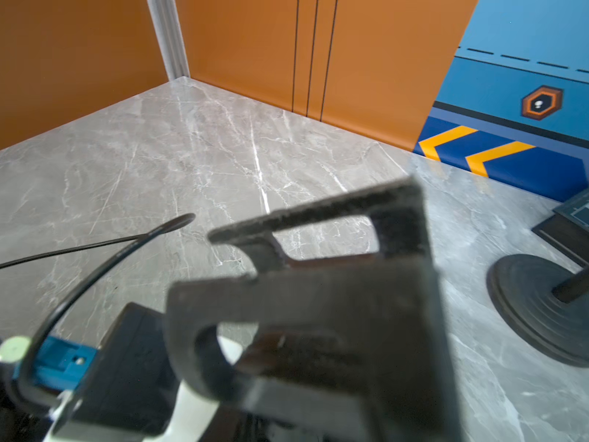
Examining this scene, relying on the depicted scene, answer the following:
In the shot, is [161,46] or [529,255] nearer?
[529,255]

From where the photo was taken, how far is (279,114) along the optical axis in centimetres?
52.4

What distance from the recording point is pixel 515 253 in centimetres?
32.0

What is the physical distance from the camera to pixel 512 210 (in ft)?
1.228

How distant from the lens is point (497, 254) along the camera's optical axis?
318 mm

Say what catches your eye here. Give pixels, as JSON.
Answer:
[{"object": "black angular clip", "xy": [329, 298]}]

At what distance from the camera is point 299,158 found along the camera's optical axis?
1.395 feet

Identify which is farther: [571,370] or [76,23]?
[76,23]

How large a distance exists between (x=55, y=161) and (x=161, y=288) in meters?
0.307

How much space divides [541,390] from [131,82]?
0.822m

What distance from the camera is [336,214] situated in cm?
4.5

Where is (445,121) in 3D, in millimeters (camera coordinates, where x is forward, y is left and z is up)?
(437, -267, 164)

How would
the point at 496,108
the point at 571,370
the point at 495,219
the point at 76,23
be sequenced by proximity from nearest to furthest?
the point at 571,370 → the point at 495,219 → the point at 496,108 → the point at 76,23

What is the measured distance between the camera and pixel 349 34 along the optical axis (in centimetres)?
42.8

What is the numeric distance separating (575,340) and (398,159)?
0.995 feet

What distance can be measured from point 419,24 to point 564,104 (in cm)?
23.1

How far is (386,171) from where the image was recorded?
1.369 feet

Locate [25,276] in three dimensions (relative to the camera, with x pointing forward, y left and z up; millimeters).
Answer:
(260, 285, -55)
